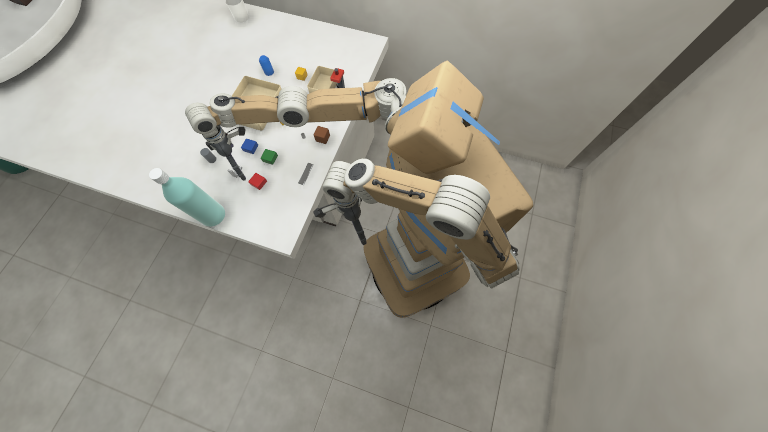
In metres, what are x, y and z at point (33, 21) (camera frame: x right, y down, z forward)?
(-1.772, -0.983, 1.655)

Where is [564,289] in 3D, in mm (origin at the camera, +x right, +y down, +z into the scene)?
(1111, 453, 2016)

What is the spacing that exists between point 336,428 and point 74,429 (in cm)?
142.8

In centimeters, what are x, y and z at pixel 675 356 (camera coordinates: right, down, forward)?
(99.3, 47.9, 111.6)

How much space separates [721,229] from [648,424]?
0.712 m

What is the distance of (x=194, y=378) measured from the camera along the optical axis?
1865mm

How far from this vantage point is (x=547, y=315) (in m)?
1.962

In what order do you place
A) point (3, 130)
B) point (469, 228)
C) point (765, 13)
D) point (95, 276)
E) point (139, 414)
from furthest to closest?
point (95, 276) → point (139, 414) → point (3, 130) → point (765, 13) → point (469, 228)

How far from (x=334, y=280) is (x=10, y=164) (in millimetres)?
2418

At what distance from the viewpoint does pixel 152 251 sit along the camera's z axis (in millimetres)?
2138

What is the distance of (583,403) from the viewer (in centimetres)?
151.9

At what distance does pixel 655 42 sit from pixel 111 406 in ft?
10.609

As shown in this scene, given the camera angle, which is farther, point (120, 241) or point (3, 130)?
point (120, 241)

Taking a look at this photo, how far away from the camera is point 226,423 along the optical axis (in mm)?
1783

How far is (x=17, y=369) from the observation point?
189.4cm

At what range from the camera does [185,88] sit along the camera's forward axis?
4.922 ft

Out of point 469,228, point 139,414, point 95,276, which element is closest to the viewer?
point 469,228

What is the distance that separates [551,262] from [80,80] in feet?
8.862

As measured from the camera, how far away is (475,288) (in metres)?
2.025

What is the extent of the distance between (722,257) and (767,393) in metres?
0.411

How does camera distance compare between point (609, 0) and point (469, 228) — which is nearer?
point (469, 228)

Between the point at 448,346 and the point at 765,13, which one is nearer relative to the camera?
the point at 765,13

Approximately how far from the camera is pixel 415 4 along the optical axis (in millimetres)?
1573
